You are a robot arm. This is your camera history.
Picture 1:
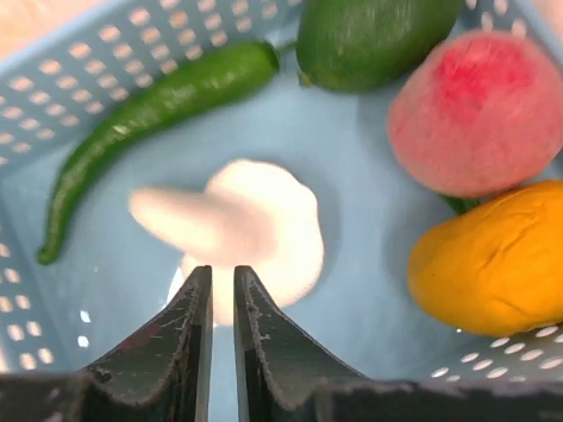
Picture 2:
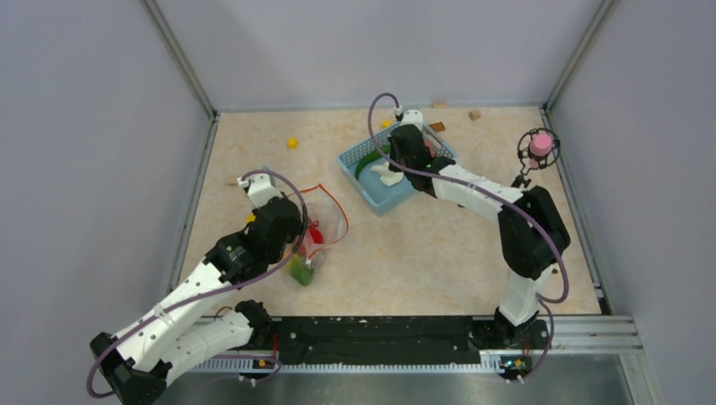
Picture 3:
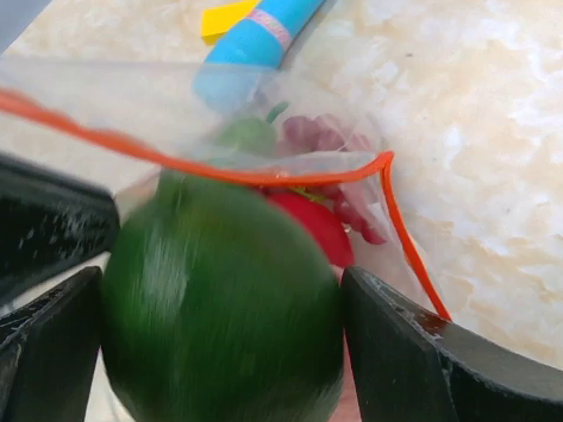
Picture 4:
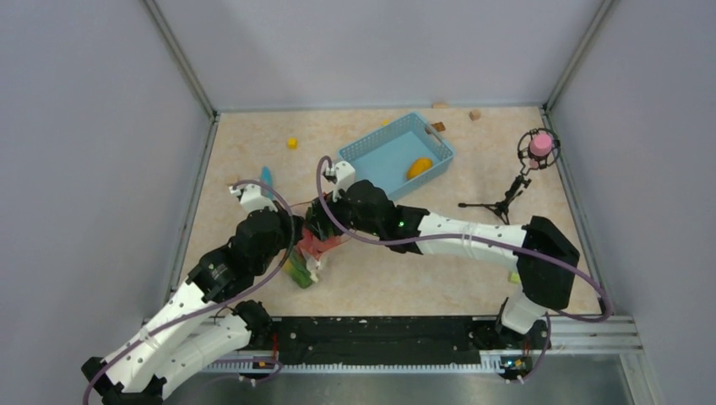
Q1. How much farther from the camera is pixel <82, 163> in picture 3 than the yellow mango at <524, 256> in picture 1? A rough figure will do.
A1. 8 inches

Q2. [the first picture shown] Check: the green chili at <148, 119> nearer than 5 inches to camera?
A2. no

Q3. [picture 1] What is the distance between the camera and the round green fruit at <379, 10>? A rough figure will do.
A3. 9 inches

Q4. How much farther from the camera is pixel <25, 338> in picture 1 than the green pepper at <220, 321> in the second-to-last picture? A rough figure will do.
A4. 5 inches

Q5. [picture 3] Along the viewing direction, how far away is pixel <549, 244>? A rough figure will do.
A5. 12 inches

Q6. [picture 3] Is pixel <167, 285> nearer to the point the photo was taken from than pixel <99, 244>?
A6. yes

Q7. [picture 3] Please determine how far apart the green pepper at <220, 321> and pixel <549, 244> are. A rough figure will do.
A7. 9 inches

